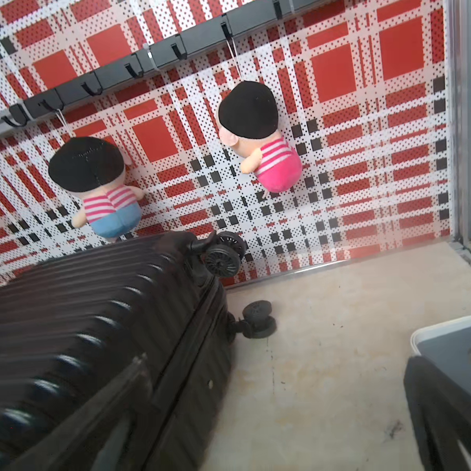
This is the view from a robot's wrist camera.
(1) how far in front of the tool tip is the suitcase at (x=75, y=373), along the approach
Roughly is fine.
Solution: ~8 cm.
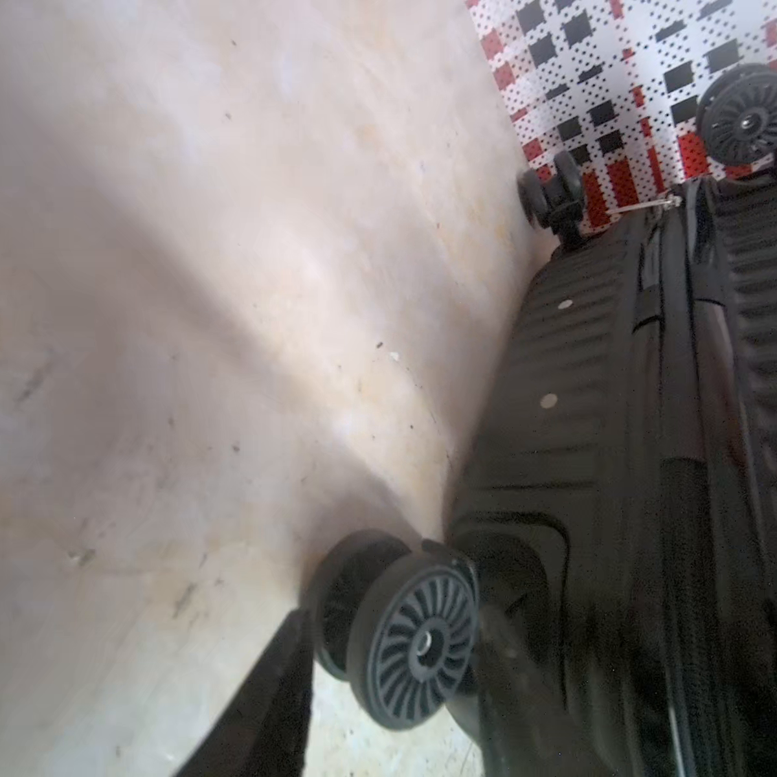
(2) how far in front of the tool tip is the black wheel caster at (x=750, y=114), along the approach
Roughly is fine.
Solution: ~27 cm.
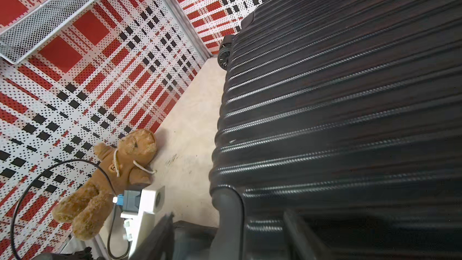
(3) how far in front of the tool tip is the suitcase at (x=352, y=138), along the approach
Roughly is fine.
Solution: ~5 cm.
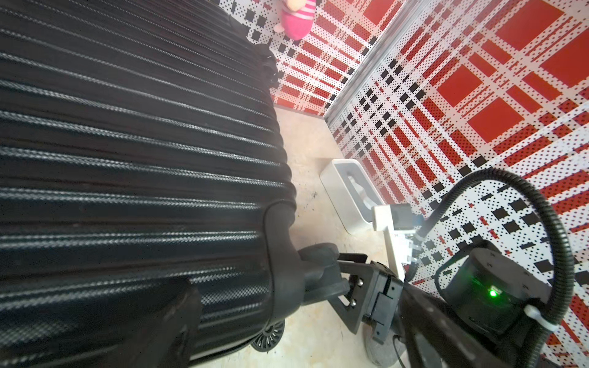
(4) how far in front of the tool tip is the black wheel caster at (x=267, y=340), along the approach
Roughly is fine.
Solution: ~11 cm.
